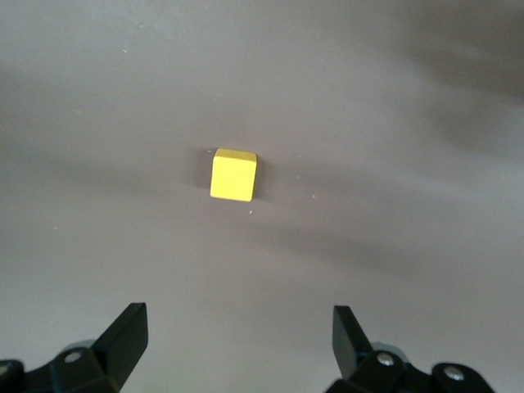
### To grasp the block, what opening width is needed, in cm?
5.2 cm

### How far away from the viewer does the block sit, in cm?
36.7 cm

